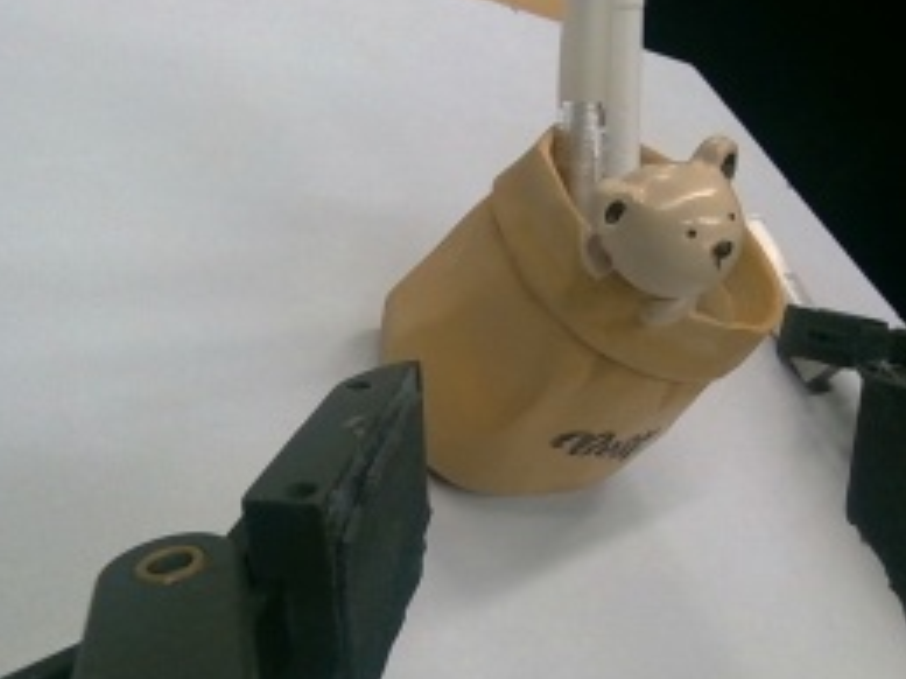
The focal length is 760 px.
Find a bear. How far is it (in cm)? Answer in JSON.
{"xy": [662, 239], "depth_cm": 14.0}
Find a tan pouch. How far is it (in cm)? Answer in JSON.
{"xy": [561, 383], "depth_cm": 17.1}
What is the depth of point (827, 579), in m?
0.278
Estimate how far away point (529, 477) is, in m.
0.194
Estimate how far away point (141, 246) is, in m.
0.189
